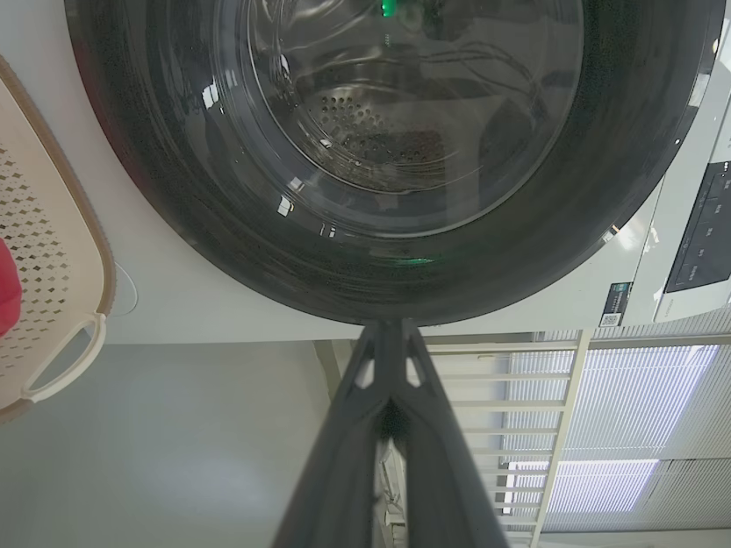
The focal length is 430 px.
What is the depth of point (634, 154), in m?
0.352
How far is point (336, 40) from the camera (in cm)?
38.3
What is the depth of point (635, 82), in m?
0.325
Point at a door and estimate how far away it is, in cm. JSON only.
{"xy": [179, 174], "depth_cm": 37.9}
